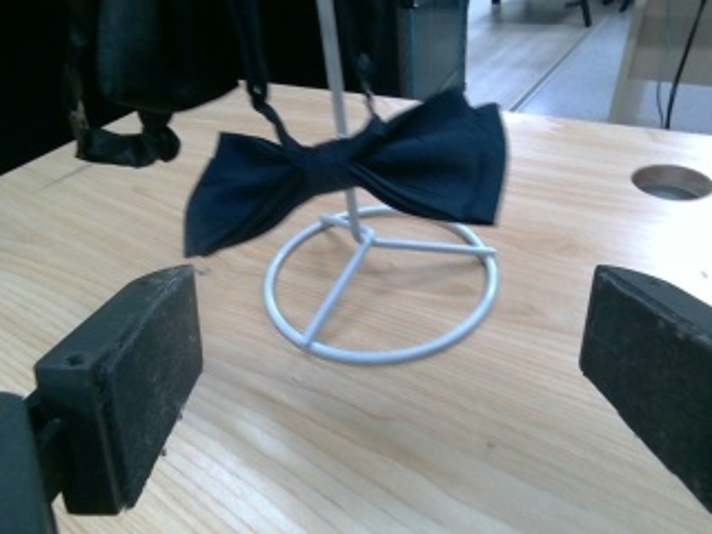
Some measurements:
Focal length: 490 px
Query: Tell me how far into the scene point x=21, y=147 sits, measured from the camera. Answer in a sentence.
Result: I'd estimate 93.4 centimeters.
Query: Checking: how far is point x=21, y=147 from point x=608, y=45? Tell me briefly.
Result: 258.9 centimeters or so.
Query: Which lies at a shorter distance from the camera: point x=608, y=45 or point x=457, y=455? Answer in a sentence.
Result: Point x=457, y=455 sits closer.
Query: What's the length of the vector from point x=388, y=390 to point x=143, y=190? Tell me briefly.
Result: Estimated: 29.6 centimeters.
Query: how far away is point x=272, y=136 from the camera in this shot
Tell me briefly.
Result: 46.4 centimeters or so.
Query: How far is point x=388, y=390 from me, looking through this camera? Tell me briefly.
Result: 22.7 centimeters.
Query: Please identify which of point x=143, y=190 and point x=630, y=116 is nearest the camera. Answer in a sentence.
Result: The closer one is point x=143, y=190.
Query: If you measured straight from point x=457, y=455 to point x=630, y=116 with a ruler, what would you get? Tell me briefly.
Result: ~163.7 centimeters
